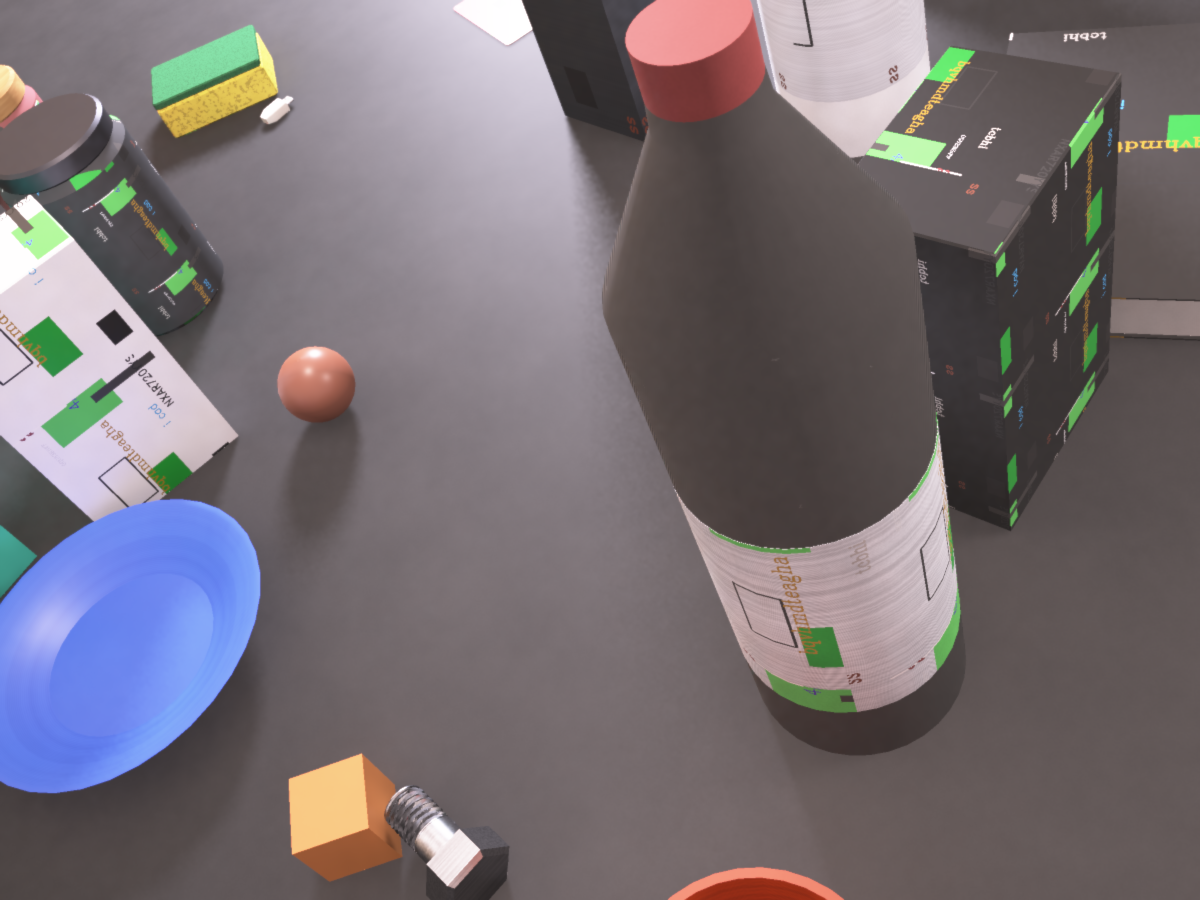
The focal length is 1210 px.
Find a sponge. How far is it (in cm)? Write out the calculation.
Position in the image: (213, 81)
Opposite edges: (154, 107), (270, 56)
Apparent size = √((270 − 154)² + (107 − 56)²) = 127 px
True size ≈ 9.5 cm
Distance = focal length × true size ÷ apparent size = 1210 × 9.5 ÷ 127 = 90.5 cm
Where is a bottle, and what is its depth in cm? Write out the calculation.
Position in the image: (787, 386)
Opposite edges: (635, 393), (928, 356)
Apparent size = √((928 − 635)² + (393 − 356)²) = 295 px
True size ≈ 8.3 cm
Distance = focal length × true size ÷ apparent size = 1210 × 8.3 ÷ 295 = 34.0 cm
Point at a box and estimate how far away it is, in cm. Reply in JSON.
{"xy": [91, 377], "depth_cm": 63.2}
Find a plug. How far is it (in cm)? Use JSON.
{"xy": [276, 110], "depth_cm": 90.7}
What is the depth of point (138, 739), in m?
0.584
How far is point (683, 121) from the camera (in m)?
0.284
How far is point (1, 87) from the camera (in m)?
0.789
